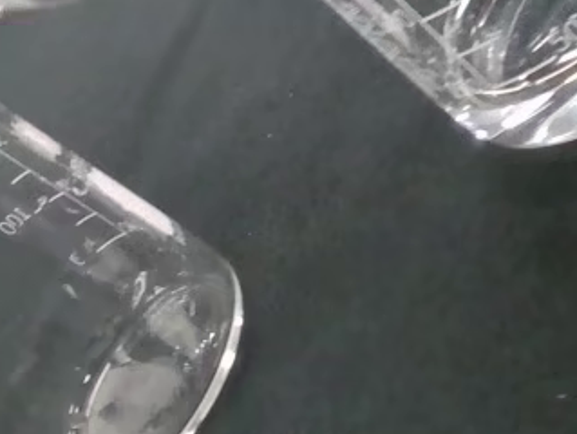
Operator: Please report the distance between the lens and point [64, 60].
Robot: 18.1 inches
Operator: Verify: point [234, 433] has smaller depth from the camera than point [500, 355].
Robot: No
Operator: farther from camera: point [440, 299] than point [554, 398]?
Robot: Yes
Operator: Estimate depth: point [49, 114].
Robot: 16.9 inches
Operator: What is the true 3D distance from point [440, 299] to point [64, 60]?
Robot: 12.0 inches
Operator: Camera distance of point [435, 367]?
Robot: 7.0 inches
